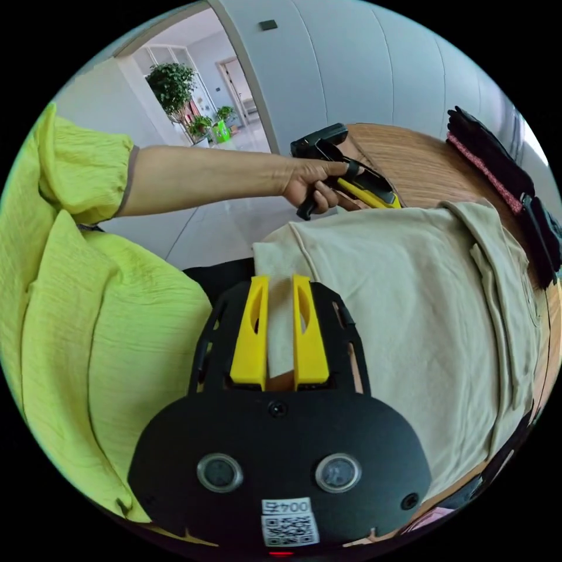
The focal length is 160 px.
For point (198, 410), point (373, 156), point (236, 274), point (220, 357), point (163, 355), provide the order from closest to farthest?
point (198, 410), point (220, 357), point (163, 355), point (236, 274), point (373, 156)

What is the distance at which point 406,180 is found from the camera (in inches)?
10.48

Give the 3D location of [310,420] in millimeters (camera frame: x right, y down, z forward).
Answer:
(9, 43, 41)

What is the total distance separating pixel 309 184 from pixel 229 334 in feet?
0.70

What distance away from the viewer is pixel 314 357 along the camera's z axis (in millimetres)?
66

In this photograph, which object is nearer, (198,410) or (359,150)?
(198,410)

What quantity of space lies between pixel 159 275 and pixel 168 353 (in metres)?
0.07

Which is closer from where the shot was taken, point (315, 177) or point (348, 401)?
point (348, 401)

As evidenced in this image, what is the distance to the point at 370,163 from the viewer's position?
31.5 centimetres

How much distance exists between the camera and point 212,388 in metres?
0.05

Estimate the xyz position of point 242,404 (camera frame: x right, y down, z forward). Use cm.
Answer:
(-1.3, 3.9, 4.5)

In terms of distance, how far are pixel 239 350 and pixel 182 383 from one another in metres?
0.07

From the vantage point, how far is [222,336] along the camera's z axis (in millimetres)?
74

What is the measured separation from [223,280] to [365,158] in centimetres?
46.9

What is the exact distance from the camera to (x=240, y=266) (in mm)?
191

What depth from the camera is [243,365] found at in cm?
6.3

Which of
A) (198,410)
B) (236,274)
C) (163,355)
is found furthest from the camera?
(236,274)

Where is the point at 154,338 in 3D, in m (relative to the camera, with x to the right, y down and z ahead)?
(-0.095, 0.038, 0.097)

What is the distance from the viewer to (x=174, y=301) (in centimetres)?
11.8

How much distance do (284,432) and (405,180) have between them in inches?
18.33

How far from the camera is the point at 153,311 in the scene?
0.11 meters

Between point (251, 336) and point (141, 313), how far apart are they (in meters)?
0.10

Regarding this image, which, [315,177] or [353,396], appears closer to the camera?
[353,396]
